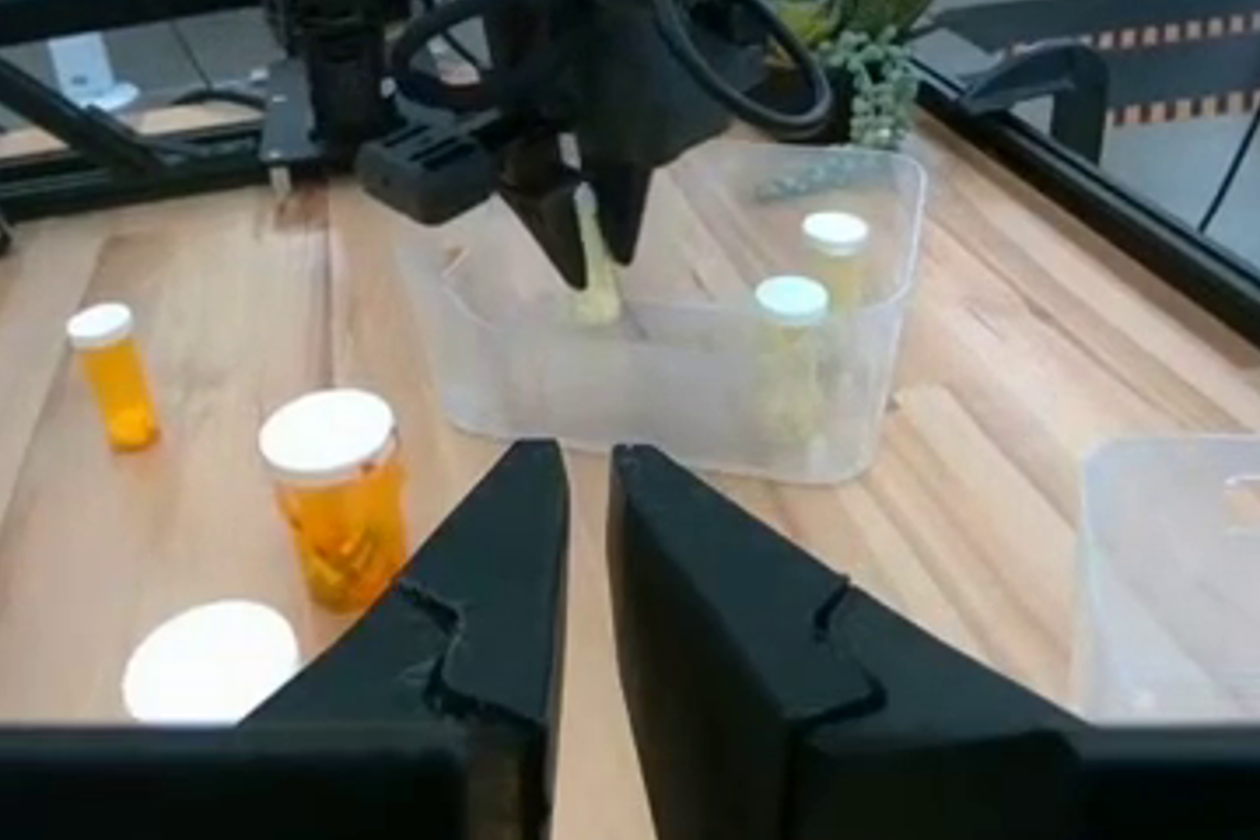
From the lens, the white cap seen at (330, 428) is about 37.1 centimeters away.
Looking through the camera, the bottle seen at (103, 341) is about 46.6 centimeters away.
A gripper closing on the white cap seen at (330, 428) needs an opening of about 4.4 centimeters.
